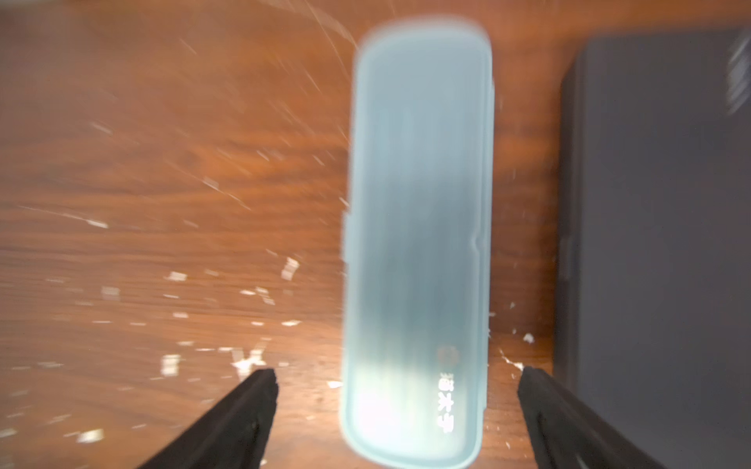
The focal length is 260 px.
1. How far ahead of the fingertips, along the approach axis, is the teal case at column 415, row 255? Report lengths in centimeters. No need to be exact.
6
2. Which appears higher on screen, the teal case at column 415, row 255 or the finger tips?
the teal case at column 415, row 255
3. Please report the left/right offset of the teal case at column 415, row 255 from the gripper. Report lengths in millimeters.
16 right
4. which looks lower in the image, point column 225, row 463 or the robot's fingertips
point column 225, row 463
